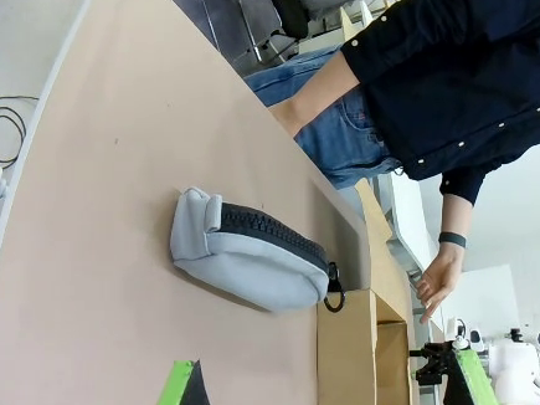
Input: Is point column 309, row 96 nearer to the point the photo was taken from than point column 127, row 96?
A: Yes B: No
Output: B
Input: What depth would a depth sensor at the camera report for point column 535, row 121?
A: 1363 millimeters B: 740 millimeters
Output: B
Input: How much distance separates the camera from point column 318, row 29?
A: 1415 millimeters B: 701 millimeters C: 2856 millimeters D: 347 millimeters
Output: C
